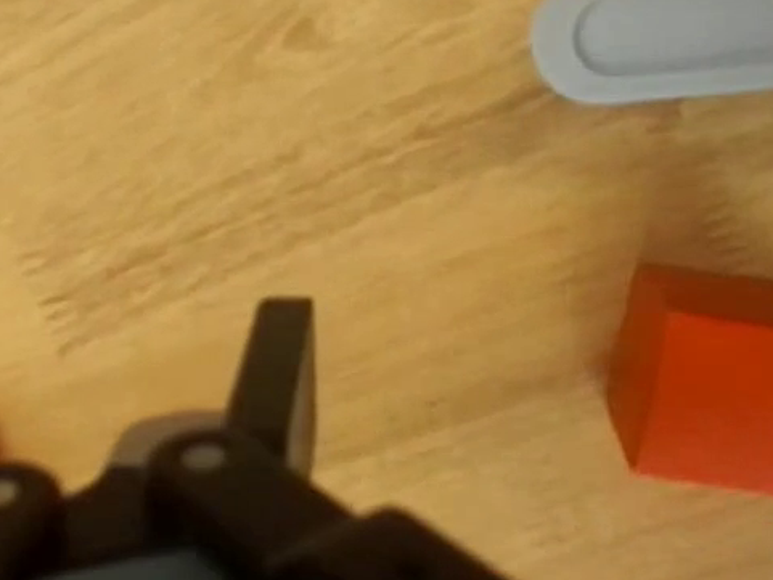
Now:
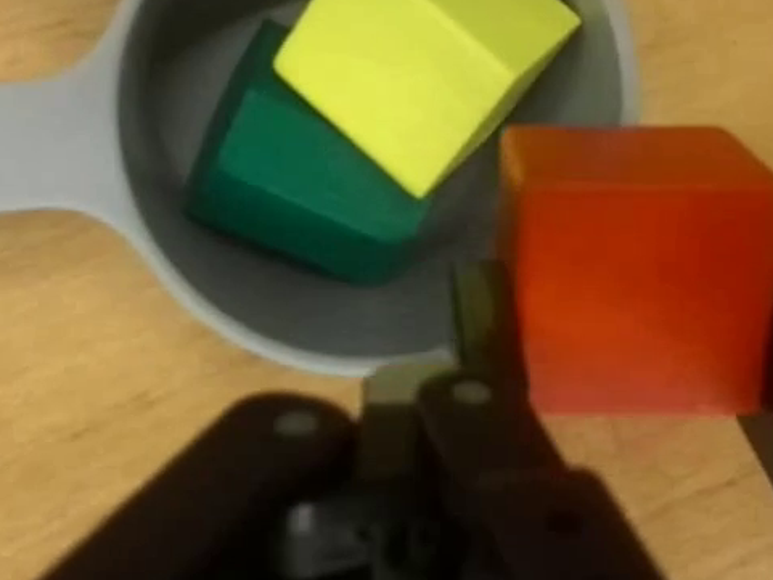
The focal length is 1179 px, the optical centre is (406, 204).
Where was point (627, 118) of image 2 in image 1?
out of view
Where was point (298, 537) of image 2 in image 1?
on the gripper
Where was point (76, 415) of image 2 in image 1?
out of view
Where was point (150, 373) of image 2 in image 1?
out of view
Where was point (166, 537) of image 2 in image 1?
on the gripper
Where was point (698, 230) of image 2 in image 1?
out of view
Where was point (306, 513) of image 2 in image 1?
on the gripper
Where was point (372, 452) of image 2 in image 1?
on the gripper
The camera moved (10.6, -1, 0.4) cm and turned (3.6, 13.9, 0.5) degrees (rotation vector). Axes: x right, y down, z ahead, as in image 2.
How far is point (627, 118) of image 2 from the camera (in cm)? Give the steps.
In image 1: out of view, so can't triangulate
Depth by eye ≈ 19.3 cm
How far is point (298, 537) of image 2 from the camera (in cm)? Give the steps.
In image 1: it moves with the camera, so can't triangulate
Depth by eye ≈ 11.1 cm
